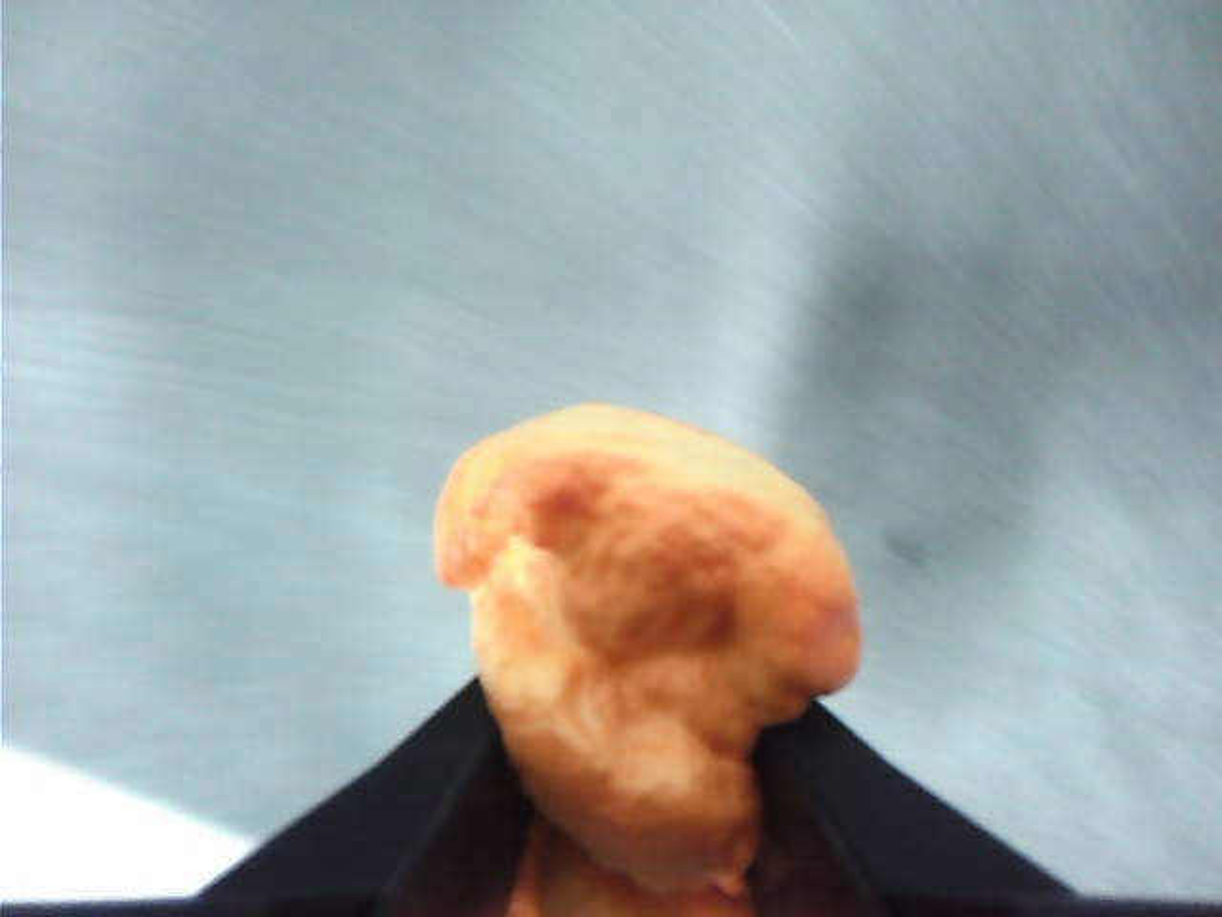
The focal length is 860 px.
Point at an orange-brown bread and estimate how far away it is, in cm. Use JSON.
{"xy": [650, 633], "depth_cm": 8.4}
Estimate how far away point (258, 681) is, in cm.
26.7
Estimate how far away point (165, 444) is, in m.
0.27
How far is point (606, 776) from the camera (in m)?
0.08
